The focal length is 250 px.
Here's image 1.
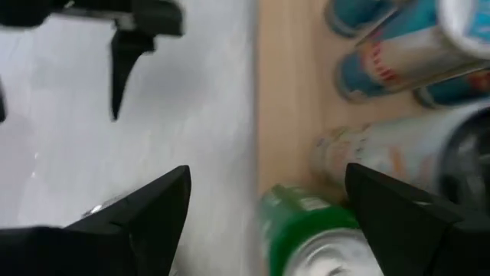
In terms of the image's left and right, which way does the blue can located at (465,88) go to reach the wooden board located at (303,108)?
left
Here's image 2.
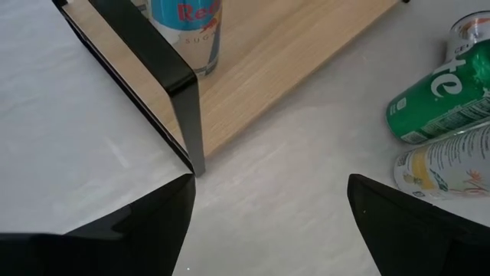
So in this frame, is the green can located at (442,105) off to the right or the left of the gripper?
right
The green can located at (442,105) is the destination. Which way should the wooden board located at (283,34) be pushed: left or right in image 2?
right
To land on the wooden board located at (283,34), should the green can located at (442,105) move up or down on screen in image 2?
up
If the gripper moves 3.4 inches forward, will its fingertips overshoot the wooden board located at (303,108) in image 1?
No
